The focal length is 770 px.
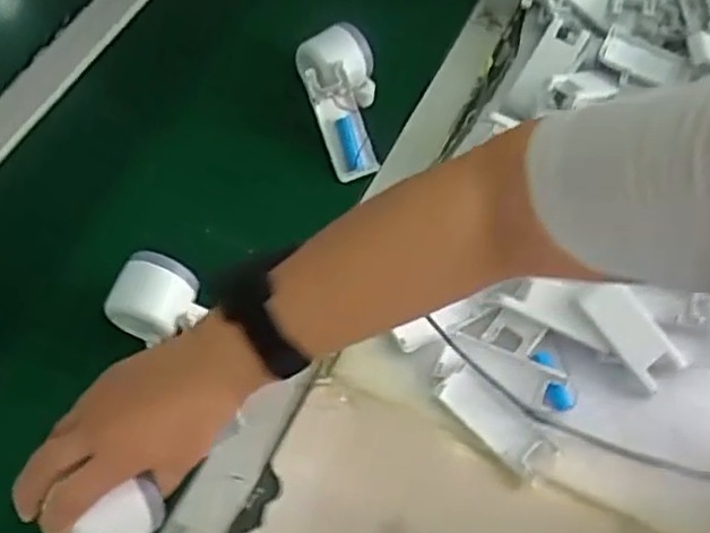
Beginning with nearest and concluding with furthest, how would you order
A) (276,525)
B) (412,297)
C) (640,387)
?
(412,297), (276,525), (640,387)

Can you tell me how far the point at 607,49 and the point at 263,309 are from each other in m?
0.46

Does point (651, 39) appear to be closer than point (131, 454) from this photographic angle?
No

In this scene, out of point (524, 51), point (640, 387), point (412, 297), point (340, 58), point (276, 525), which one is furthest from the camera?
point (524, 51)

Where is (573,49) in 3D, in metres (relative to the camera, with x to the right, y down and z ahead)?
(0.210, -0.208, 0.746)

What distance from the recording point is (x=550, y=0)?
0.76 m

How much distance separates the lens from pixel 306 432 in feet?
1.94

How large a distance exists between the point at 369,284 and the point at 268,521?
23.2 cm

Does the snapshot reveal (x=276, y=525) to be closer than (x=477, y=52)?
Yes

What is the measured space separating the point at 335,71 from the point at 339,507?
37.9 cm

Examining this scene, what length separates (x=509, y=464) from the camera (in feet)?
1.94

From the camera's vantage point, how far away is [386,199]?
0.43m

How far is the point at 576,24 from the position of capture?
2.487 ft

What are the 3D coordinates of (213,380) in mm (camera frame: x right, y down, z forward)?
(-83, 67, 447)

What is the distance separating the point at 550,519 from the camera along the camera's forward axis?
572 millimetres

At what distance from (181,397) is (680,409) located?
0.41 metres

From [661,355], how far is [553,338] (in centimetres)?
8.6

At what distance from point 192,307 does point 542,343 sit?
286mm

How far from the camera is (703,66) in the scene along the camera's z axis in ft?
2.30

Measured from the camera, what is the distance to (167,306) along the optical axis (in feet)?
1.94

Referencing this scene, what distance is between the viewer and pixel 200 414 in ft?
1.47

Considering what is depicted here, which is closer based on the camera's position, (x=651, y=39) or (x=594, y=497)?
(x=594, y=497)

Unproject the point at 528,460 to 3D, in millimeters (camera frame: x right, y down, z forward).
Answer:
(134, 149, 589)
